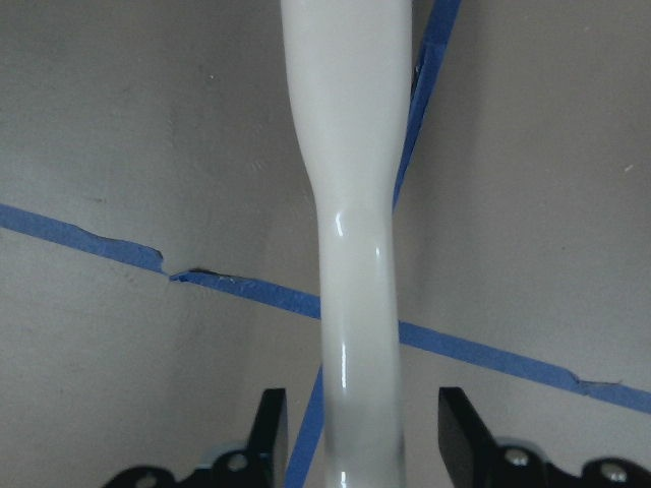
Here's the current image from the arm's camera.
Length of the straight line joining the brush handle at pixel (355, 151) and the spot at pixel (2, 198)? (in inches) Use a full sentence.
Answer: The straight-line distance between the brush handle at pixel (355, 151) and the spot at pixel (2, 198) is 6.3 inches.
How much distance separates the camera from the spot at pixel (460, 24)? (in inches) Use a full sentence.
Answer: The distance from the camera to the spot at pixel (460, 24) is 7.2 inches.
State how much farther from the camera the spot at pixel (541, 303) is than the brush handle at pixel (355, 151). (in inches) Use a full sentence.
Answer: Relative to the brush handle at pixel (355, 151), the spot at pixel (541, 303) is further back by 2.6 inches.
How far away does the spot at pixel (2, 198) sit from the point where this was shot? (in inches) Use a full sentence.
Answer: The distance between the lens and the spot at pixel (2, 198) is 7.8 inches.
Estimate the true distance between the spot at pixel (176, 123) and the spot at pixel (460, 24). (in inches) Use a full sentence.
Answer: The distance of the spot at pixel (176, 123) from the spot at pixel (460, 24) is about 4.7 inches.
